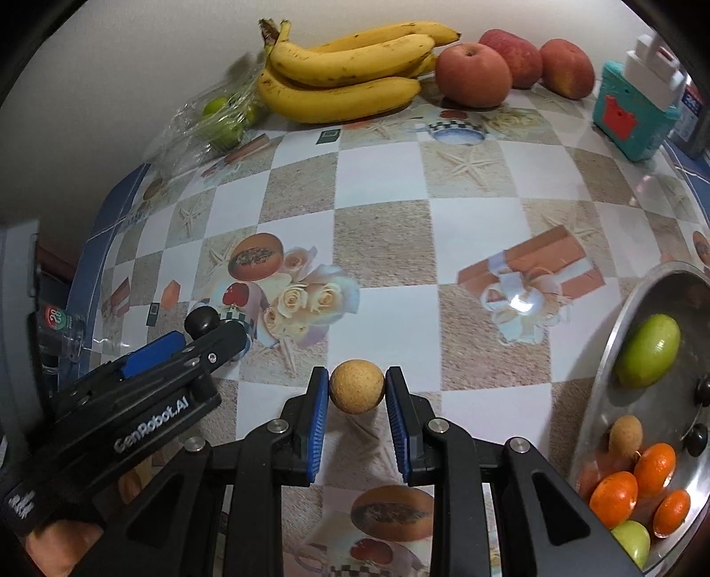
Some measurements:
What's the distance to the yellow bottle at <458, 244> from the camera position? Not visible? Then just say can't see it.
can't see it
